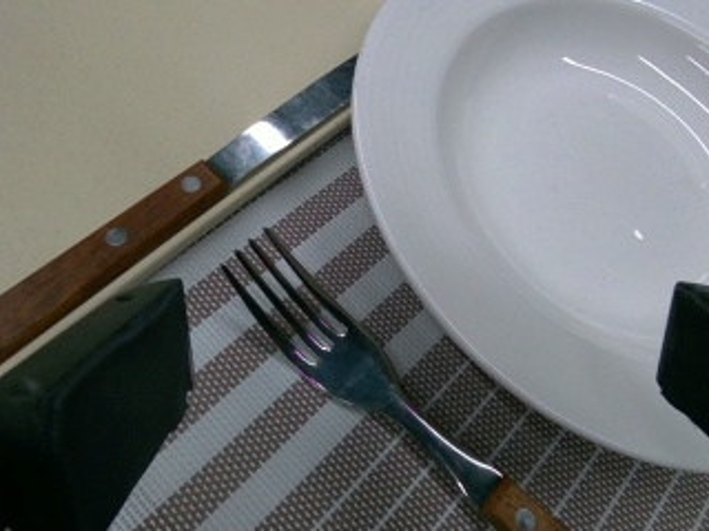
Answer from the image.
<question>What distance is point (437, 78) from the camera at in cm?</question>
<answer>16.5 cm</answer>
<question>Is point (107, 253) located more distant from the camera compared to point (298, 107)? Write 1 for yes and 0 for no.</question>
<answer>0</answer>
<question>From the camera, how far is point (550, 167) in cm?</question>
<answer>18.5 cm</answer>
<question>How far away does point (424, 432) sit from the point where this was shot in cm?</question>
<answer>14.6 cm</answer>
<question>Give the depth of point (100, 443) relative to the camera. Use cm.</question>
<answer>6.4 cm</answer>
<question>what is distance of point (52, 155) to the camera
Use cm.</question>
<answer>16.4 cm</answer>
